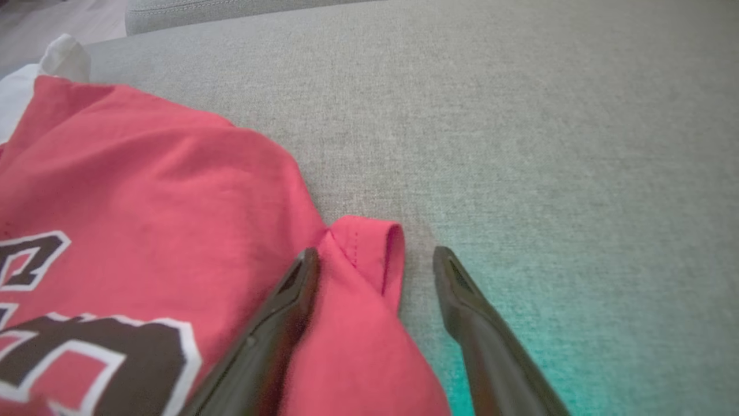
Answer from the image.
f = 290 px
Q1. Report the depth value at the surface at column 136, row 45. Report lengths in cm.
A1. Roughly 23.5 centimeters from the viewpoint.

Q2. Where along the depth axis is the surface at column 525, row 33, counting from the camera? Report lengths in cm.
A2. The camera is 18.4 centimeters from the surface at column 525, row 33.

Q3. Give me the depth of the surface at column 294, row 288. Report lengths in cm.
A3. Estimated at 8.6 centimeters.

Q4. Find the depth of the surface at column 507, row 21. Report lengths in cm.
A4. Around 19.4 centimeters.

